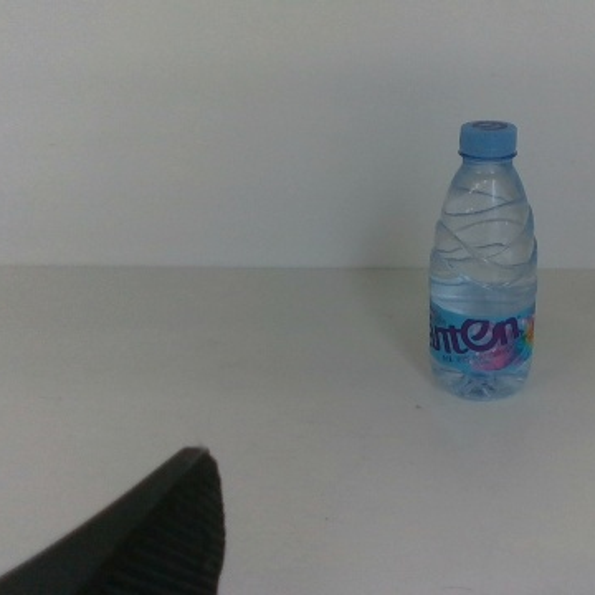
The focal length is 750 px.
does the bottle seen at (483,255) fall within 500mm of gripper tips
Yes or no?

yes

